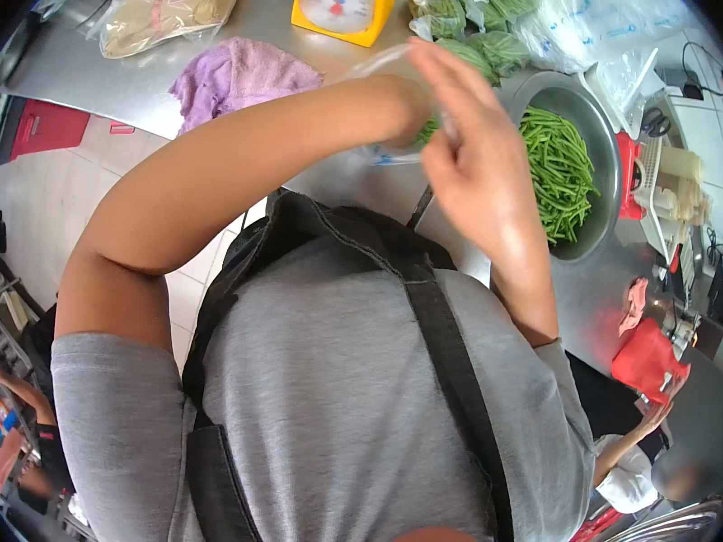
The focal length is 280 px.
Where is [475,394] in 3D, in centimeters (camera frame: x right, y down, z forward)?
(6.9, 7.3, 14.4)

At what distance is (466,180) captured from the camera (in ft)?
0.48

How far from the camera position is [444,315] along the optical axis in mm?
174

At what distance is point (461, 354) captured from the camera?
15.9 cm

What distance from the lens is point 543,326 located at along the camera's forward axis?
234 mm

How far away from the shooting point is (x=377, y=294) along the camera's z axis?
0.19m

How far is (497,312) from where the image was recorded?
0.19 meters

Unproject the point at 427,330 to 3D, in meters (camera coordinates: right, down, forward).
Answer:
(0.041, 0.037, 0.166)

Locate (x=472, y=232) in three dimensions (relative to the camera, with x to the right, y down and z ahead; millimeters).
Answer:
(68, -24, 161)

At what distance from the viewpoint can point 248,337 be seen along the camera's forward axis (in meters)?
0.14

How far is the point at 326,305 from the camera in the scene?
0.17m

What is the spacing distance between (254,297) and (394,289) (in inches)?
3.81

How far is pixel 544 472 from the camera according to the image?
121 mm
